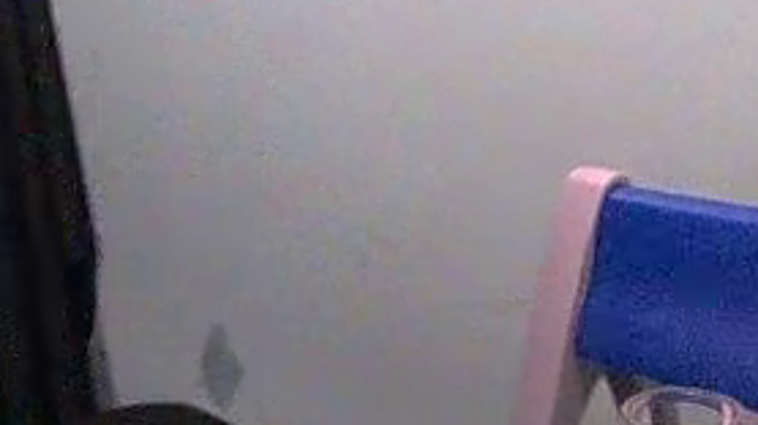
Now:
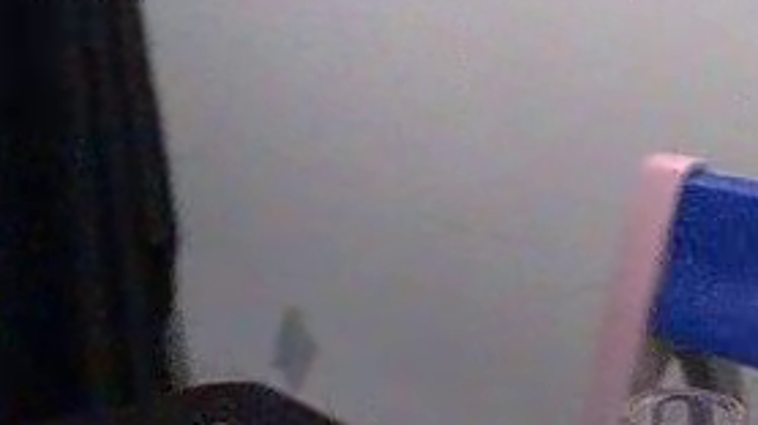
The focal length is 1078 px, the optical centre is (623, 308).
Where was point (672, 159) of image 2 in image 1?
[592, 173]
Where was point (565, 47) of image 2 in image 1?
[486, 57]
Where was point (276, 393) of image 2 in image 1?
[203, 414]
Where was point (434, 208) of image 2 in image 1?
[357, 224]
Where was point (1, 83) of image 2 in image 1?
out of view
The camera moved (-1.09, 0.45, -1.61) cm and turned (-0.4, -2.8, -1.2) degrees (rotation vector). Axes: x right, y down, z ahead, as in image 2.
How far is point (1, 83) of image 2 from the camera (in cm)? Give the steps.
Same point in image 1: out of view, so can't triangulate
Depth ≈ 92.2 cm
